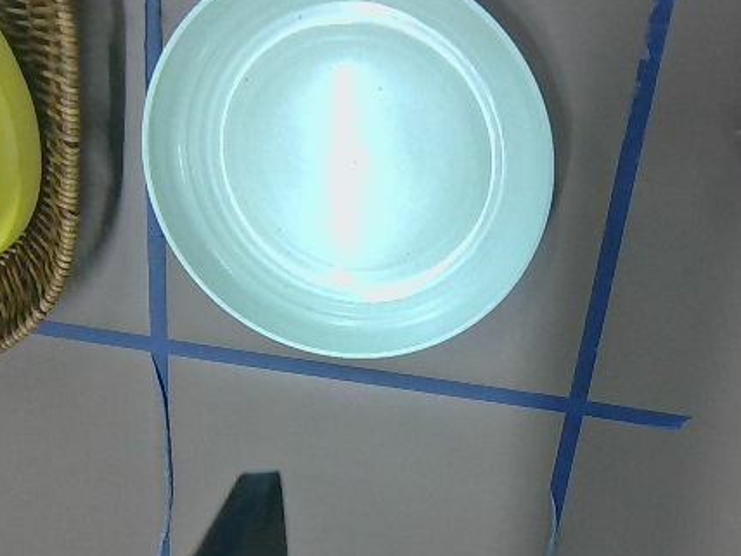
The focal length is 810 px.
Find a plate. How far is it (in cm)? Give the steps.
Pixel: (348, 151)
Edge pixels: (142, 155), (554, 155)
Size in the image = 554 - 142 = 412 px
Physical size ≈ 19.6 cm
Distance = focal length × physical size / size in the image = 810 × 19.6 / 412 = 38.5 cm
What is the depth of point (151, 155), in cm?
38.6
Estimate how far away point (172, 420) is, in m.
0.475
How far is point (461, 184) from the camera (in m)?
0.398
